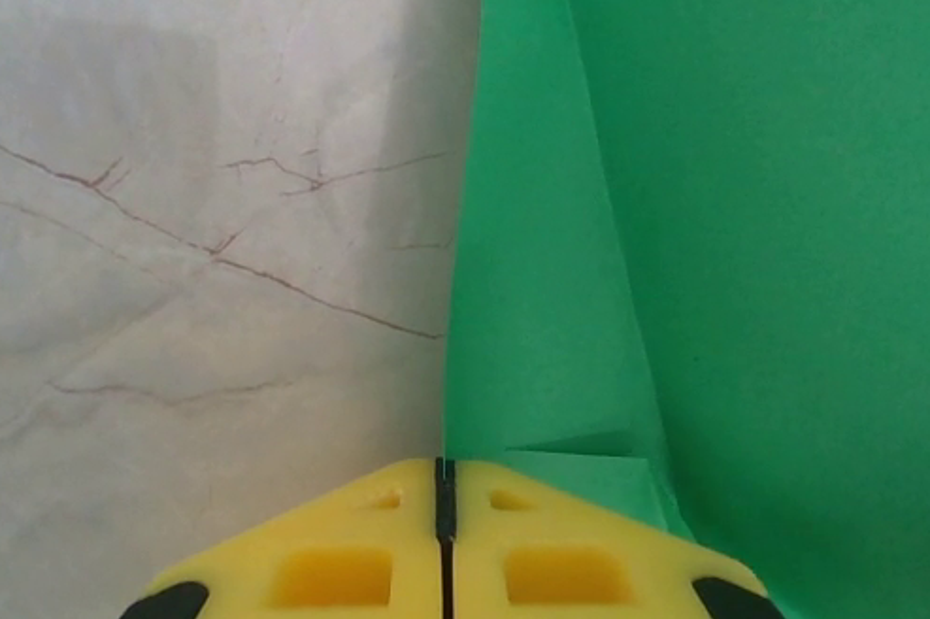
Input: What's the distance from the claw tips to the green paper at column 755, row 270 in mm? Return JSON.
Output: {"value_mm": 47}
